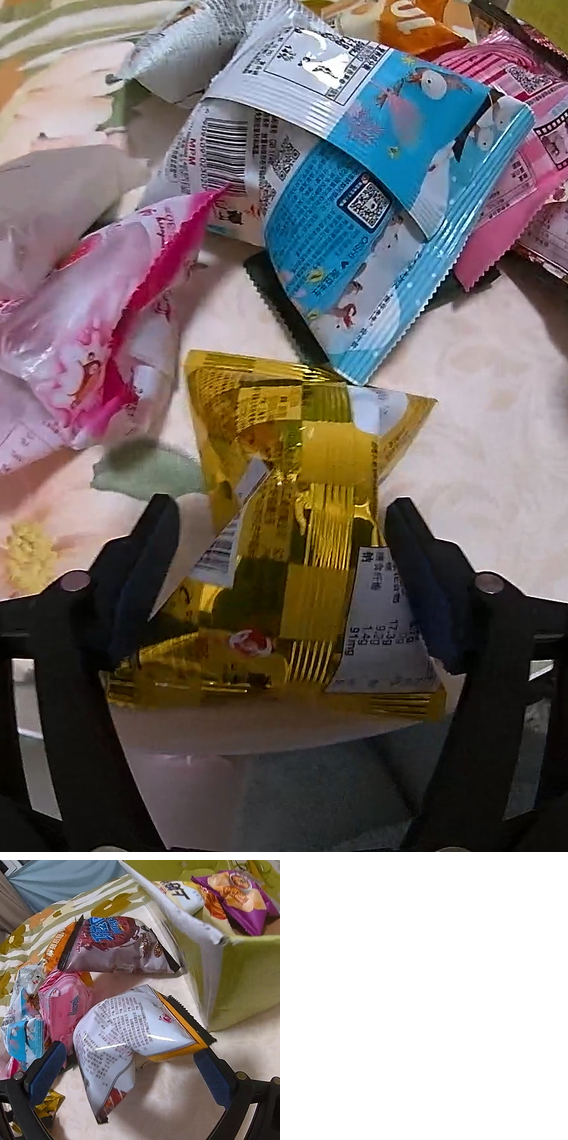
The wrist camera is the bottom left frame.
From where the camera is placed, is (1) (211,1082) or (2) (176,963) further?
(2) (176,963)

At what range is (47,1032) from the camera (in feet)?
0.47

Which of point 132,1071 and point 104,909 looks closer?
point 132,1071

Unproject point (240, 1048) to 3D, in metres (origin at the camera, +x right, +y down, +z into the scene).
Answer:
(0.106, 0.049, 0.127)

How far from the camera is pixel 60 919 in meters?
0.79

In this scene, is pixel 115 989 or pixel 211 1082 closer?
pixel 211 1082

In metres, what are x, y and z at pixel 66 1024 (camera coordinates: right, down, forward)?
(-0.070, 0.024, 0.133)

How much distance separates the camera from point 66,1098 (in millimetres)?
161

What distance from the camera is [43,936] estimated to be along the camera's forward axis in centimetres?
80.3

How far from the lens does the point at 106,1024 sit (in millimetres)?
101

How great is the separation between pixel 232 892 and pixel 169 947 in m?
0.13

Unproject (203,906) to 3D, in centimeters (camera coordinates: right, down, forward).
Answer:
(7.6, -10.8, 14.3)

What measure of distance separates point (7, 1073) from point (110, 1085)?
232mm

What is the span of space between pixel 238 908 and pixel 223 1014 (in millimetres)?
163

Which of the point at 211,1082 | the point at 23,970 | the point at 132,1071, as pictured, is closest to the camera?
the point at 211,1082

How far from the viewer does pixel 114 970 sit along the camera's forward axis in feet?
0.57

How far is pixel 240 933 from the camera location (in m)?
0.17

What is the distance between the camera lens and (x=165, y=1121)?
11.9 centimetres

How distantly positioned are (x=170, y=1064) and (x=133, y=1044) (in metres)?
0.08

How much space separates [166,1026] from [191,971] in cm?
3.8

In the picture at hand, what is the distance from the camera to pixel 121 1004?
10.7cm

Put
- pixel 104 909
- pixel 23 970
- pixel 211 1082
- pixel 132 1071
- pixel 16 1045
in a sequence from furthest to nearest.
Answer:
pixel 104 909, pixel 23 970, pixel 16 1045, pixel 132 1071, pixel 211 1082

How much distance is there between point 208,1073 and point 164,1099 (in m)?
0.08
